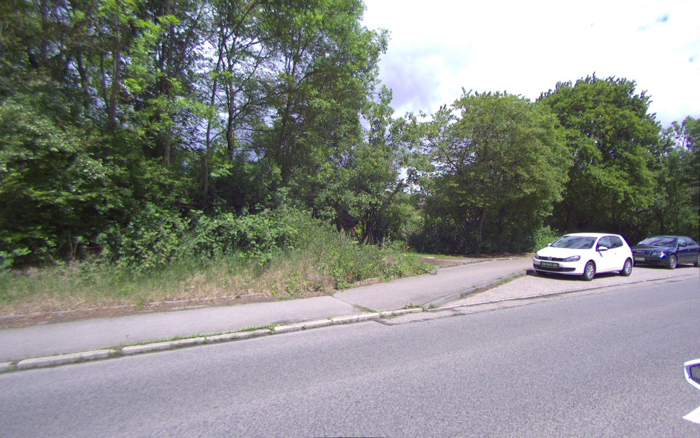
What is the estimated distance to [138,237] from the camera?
25.3 feet

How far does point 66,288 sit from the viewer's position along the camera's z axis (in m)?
6.74

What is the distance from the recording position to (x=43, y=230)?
285 inches

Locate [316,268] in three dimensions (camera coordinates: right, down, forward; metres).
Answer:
(-0.90, 1.13, 8.93)

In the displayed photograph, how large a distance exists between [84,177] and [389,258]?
7.60 meters

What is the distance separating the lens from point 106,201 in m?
7.41

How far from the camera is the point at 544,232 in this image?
3158 cm

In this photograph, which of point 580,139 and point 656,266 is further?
point 580,139

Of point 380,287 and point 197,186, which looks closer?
point 380,287

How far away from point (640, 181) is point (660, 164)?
8.70 meters

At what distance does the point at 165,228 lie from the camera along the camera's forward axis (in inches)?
331

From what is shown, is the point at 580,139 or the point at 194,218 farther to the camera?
the point at 580,139

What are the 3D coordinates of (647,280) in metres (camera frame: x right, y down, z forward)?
(9.04, 1.75, 11.01)

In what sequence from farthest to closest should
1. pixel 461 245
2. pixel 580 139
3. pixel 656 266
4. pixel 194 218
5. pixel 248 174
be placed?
pixel 580 139, pixel 461 245, pixel 656 266, pixel 248 174, pixel 194 218

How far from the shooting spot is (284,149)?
12.9m

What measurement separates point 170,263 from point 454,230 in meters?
21.1

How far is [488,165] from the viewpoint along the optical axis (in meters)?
25.0

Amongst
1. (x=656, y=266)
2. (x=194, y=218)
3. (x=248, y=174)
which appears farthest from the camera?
(x=656, y=266)

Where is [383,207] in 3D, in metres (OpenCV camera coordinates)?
(2.21, -0.96, 25.53)

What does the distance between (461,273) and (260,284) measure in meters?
6.14

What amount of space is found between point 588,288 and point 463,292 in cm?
373

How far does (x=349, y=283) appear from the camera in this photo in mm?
9074

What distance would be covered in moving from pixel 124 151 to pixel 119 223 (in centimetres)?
166
